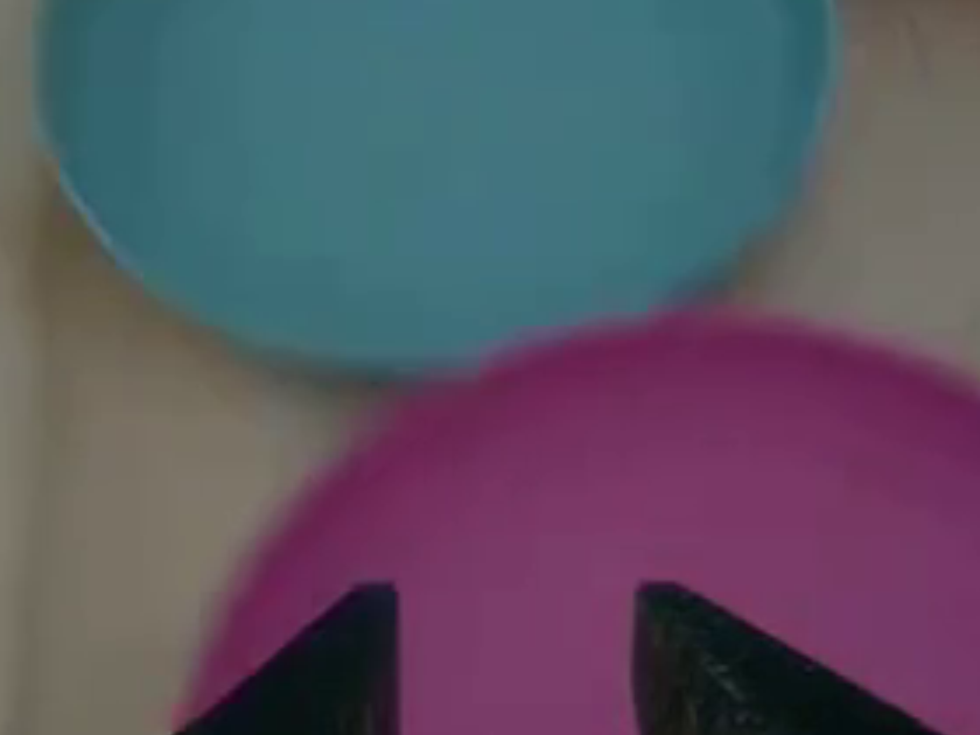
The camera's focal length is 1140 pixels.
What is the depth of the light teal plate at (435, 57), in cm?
26.2
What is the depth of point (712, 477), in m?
0.236
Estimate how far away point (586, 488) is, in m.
0.236
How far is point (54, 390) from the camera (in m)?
0.252
